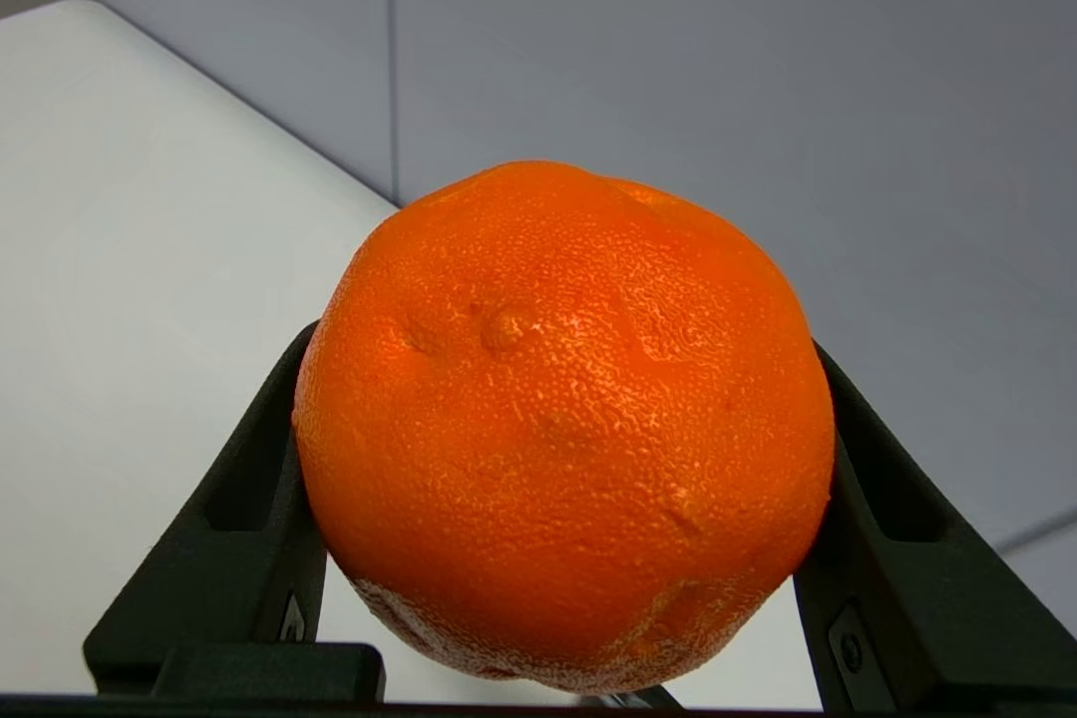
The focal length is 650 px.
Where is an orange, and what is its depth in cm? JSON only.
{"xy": [562, 400], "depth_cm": 6.6}
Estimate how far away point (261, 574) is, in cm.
7.4
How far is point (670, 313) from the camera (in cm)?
7.1
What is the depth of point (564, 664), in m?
0.070
